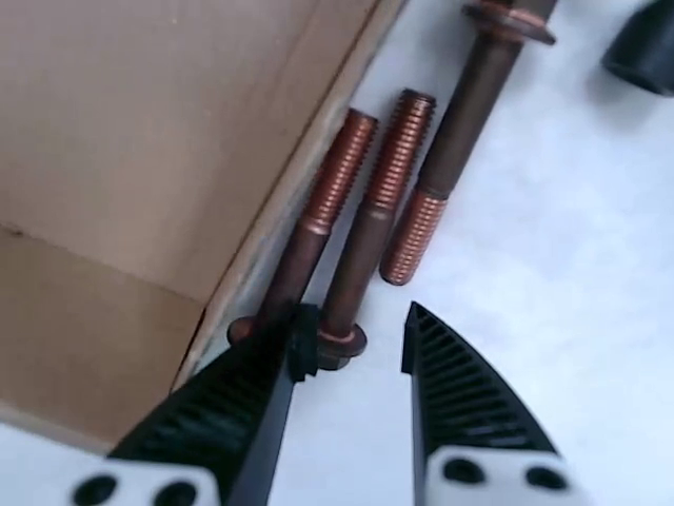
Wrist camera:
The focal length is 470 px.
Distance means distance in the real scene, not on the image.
How distant is point (40, 94) from point (549, 156)? Reply in plain English. -> Roughly 5 inches in a straight line.
I want to know how far point (549, 156) is from the camera. Reply in plain English. -> Estimated at 5 inches.
Point (430, 361) is how far from point (14, 308)? Reply in plain English. -> Somewhere around 4 inches.
How far away from the viewer does point (568, 153) sit? Reply in plain English. -> Approximately 5 inches.
